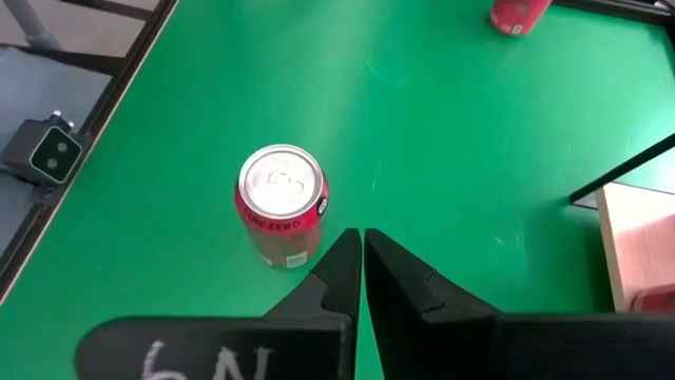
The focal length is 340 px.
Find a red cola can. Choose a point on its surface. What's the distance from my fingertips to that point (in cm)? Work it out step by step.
Where the fingertips would meet: at (368, 247), depth ≈ 10.9 cm
Red cola can: at (282, 184), depth ≈ 22.3 cm
Forward = object depth - fingertip depth = 22.3 - 10.9 = 11.4 cm
Right of the fingertips ≈ -4.5 cm
Down from the fingertips ≈ -2.2 cm
Total distance = √(forward² + right² + down²) = √(11.4² + (-4.5)² + (-2.2)²) = 12.5 cm
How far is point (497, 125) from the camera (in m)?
0.414
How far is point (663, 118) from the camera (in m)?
0.442
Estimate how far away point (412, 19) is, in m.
0.484
